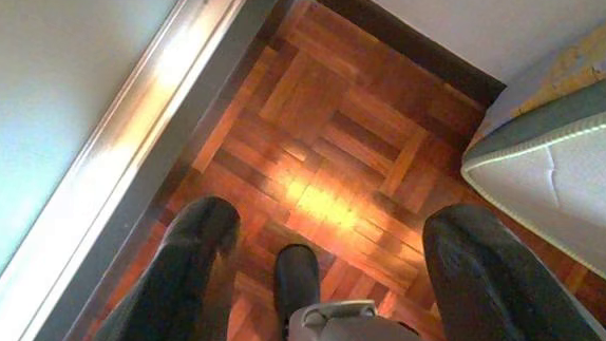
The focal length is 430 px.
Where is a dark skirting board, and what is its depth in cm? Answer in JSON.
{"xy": [404, 37], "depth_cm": 67.1}
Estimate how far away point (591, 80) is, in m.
0.396
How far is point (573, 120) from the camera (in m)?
0.392
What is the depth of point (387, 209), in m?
0.682
